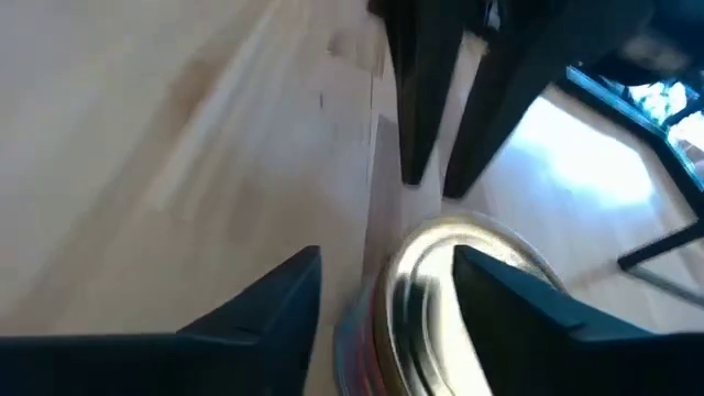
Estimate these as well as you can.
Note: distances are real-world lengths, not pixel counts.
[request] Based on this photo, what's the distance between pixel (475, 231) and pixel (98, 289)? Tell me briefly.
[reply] Approximately 0.121 metres.
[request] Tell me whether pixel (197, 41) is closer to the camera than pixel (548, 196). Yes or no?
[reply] Yes
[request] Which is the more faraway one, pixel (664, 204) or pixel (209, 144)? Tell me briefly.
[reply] Pixel (664, 204), I'd say.
